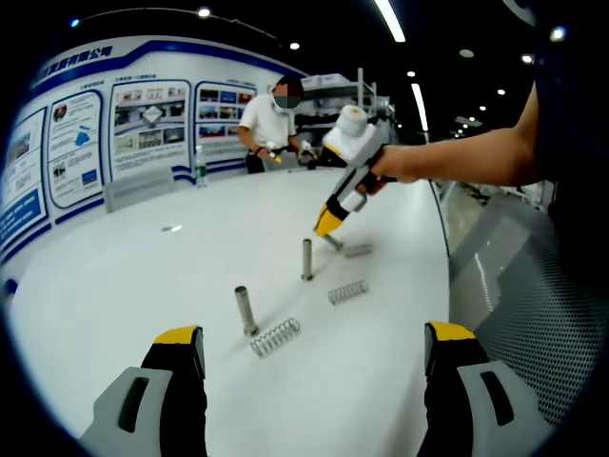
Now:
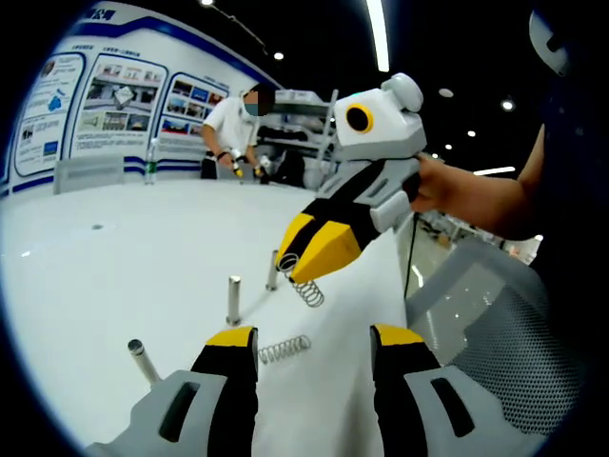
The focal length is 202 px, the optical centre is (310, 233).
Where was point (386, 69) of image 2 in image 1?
[403, 40]
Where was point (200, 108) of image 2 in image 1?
[232, 109]
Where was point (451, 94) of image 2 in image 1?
[472, 54]
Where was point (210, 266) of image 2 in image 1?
[280, 241]
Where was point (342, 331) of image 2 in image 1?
[393, 281]
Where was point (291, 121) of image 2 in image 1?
[324, 105]
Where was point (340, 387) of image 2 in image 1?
[392, 322]
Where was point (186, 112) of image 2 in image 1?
[220, 116]
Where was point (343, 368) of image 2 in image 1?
[394, 308]
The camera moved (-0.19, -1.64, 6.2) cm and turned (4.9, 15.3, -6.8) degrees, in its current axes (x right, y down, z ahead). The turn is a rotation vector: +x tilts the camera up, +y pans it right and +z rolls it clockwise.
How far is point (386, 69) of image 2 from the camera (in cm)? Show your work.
In image 1: (403, 40)
Lens distortion: too large to triangulate
Estimated depth ≈ 208.4 cm
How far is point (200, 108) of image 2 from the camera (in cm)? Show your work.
In image 1: (232, 109)
Lens distortion: too large to triangulate
Estimated depth ≈ 181.1 cm
